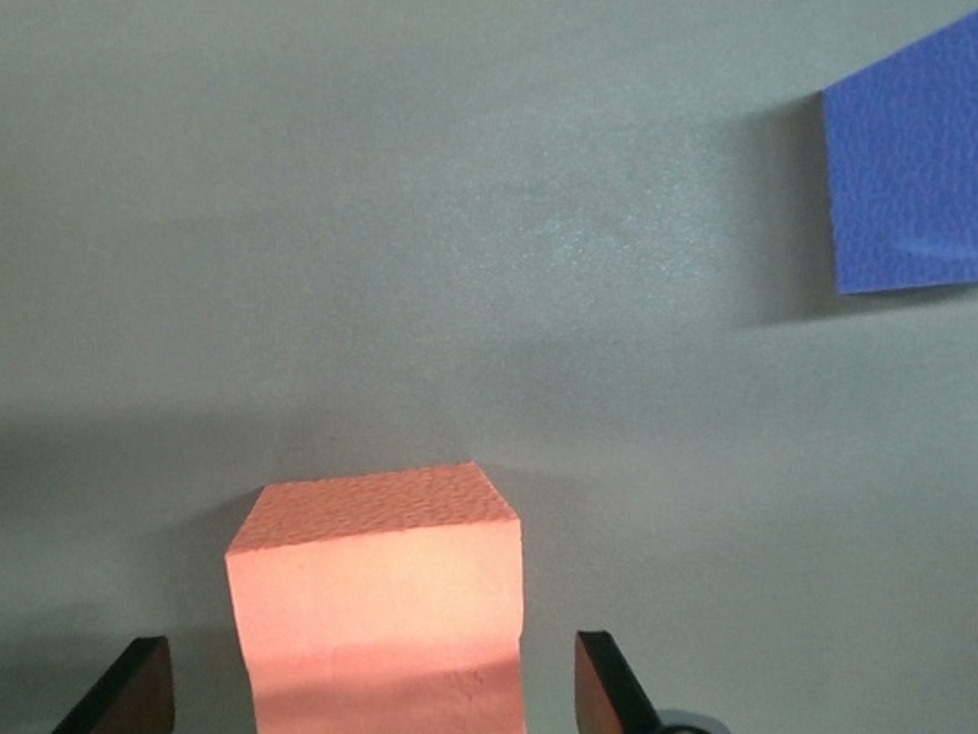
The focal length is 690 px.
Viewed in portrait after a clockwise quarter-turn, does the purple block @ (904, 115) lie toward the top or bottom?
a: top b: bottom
b
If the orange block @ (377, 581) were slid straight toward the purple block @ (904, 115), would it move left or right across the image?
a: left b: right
b
